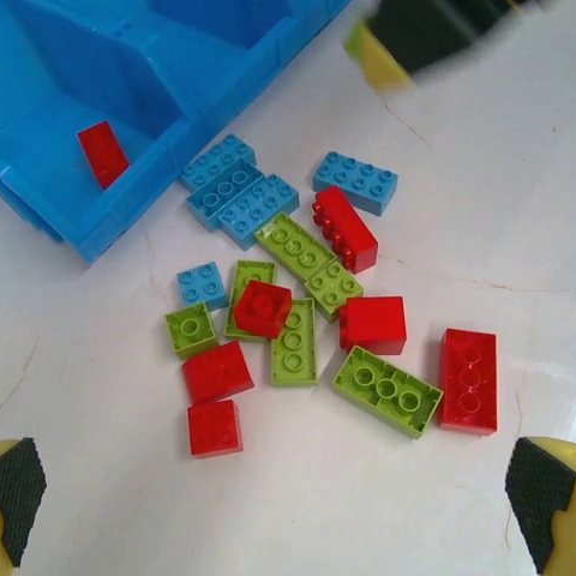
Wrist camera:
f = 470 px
Q1. For alignment with the bin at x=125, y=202, is a left correction of the hand required?
A) No
B) Yes
A1. B

Q2. Determine the left-right offset of the red brick from the fingertips.
A) 0.15m left
B) 0.15m right
A2. A

Q3. How much farther forward along the approach axis is the bin than the fingertips?
A) 0.30m
B) 0.56m
A3. A

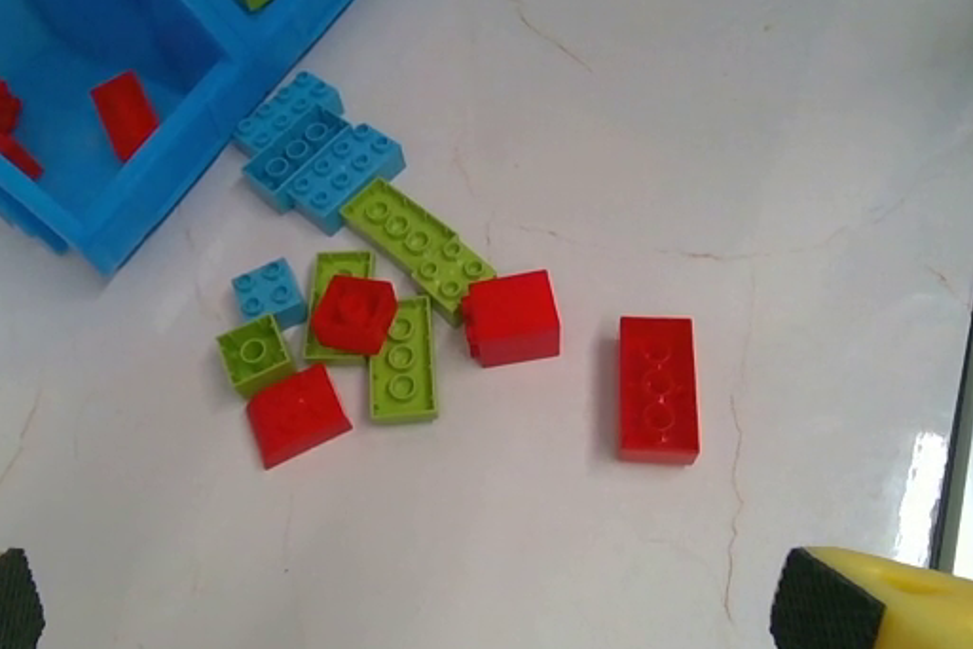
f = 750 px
Q4. For alignment with the red brick, is a left correction of the hand required?
A) Yes
B) No
A4. B

Q5. Determine the left-right offset of the loose legos from the fingertips. Use m.
A5. 0.01m left

Q6. How much farther forward along the approach axis is the red brick than the fingertips?
A) 0.51m
B) 0.24m
A6. B

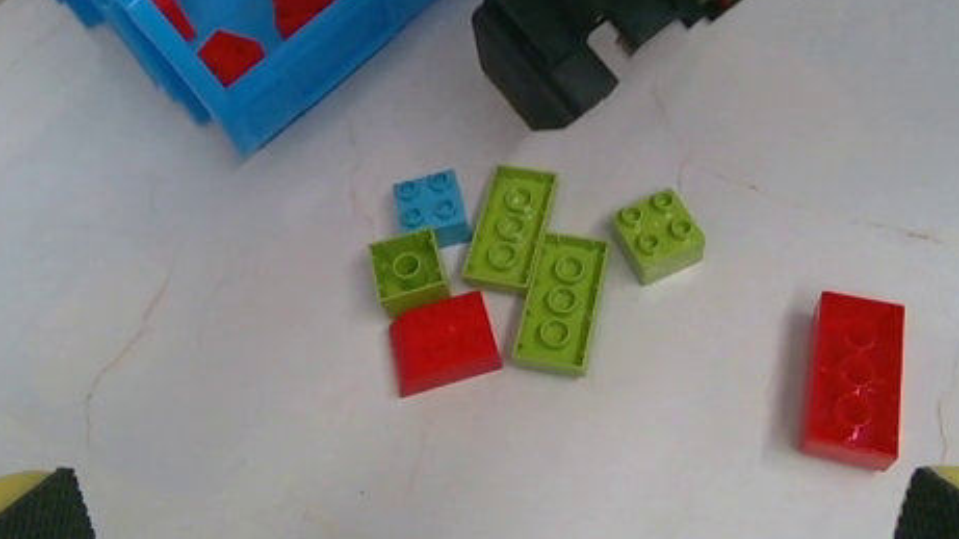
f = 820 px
Q7. For alignment with the long red brick, is a left correction of the hand required?
A) No
B) Yes
A7. A

Q8. How much farther forward along the approach axis is the long red brick than the fingertips?
A) 0.19m
B) 0.11m
A8. A

